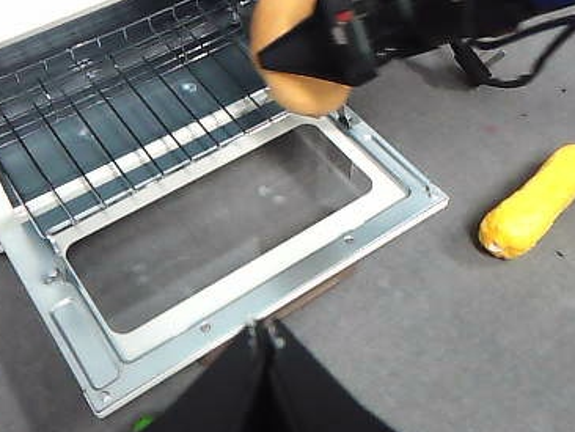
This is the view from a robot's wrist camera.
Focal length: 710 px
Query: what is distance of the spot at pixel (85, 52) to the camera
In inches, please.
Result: roughly 24.1 in
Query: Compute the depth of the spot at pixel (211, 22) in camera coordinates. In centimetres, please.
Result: roughly 64.6 cm
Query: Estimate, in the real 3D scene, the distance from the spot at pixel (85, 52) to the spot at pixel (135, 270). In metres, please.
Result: roughly 0.206 m
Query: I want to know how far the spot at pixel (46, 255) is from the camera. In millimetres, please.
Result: roughly 505 mm
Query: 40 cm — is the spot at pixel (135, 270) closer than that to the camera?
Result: no
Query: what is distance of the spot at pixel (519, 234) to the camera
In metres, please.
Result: roughly 0.526 m
